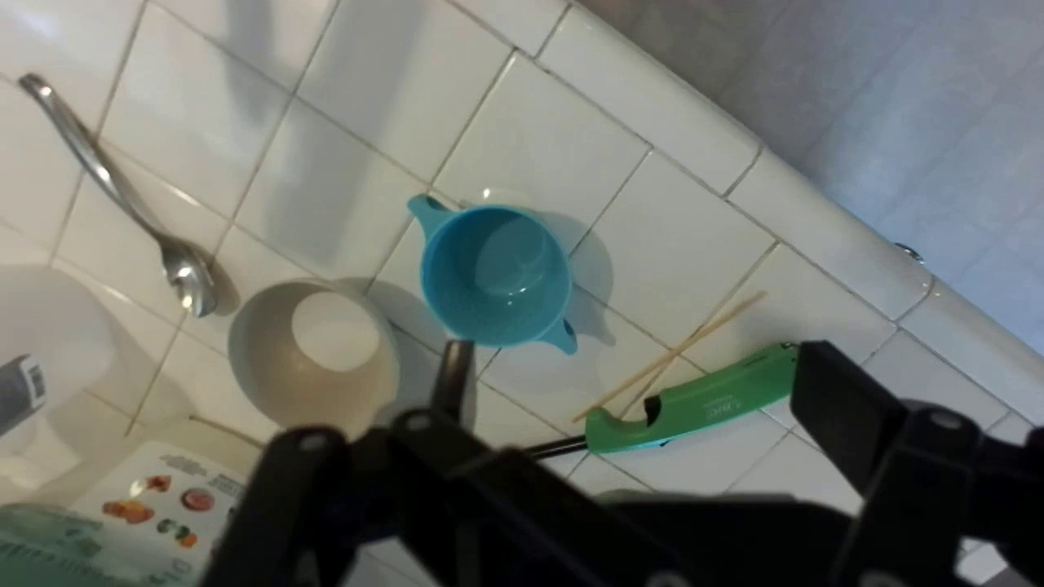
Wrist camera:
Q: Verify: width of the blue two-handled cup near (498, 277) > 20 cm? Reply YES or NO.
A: NO
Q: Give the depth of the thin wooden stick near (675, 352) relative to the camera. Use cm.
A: 45.6
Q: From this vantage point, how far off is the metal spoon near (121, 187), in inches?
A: 17.7
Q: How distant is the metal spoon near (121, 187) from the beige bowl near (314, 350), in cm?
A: 18.6
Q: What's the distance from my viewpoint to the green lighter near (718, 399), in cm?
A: 44.3
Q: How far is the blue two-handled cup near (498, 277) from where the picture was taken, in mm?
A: 442
